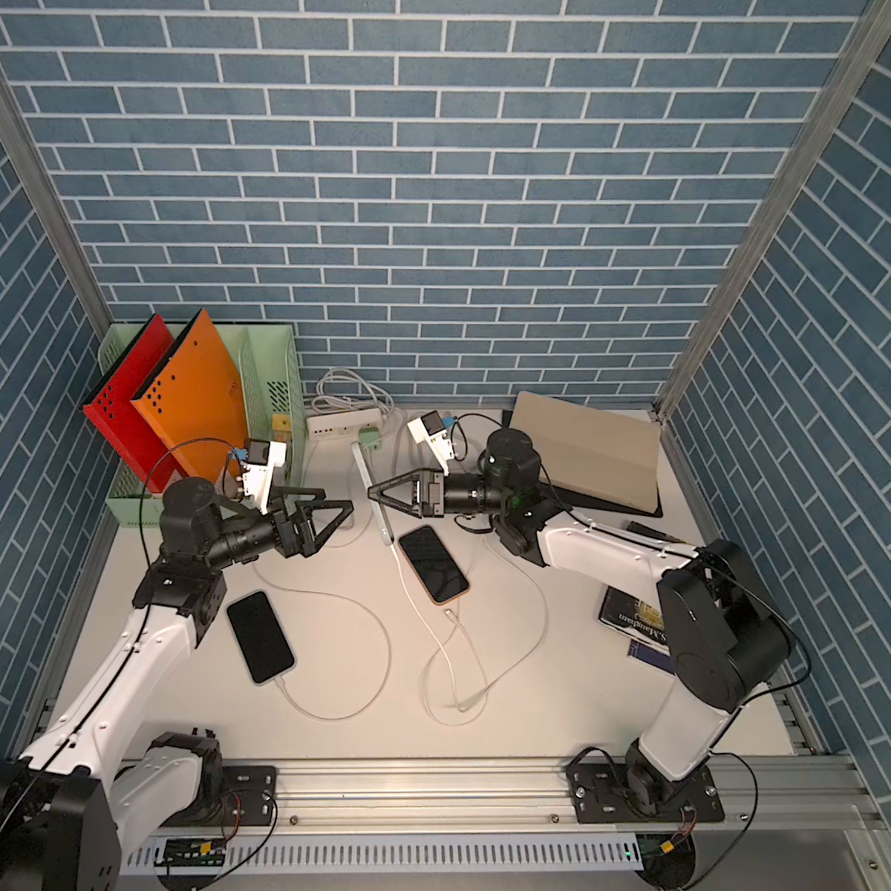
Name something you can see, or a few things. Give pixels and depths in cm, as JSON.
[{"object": "phone in green case", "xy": [260, 641], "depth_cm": 87.1}, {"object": "red file folder", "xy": [111, 410], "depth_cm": 84.3}]
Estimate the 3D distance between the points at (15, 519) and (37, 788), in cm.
55.5
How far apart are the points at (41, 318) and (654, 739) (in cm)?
107.7
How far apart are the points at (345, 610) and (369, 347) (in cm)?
54.0
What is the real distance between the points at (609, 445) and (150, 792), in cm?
102.6
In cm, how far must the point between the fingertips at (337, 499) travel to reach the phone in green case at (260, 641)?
30.3
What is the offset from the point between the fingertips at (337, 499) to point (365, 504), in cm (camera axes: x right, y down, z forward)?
3.8, 0.7, -0.2
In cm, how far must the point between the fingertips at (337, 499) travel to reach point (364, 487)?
4.0
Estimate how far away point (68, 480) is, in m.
0.98
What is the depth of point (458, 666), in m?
0.87
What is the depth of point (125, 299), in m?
1.06
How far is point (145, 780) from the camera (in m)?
0.55
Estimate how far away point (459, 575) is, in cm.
96.6
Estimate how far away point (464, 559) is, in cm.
98.4
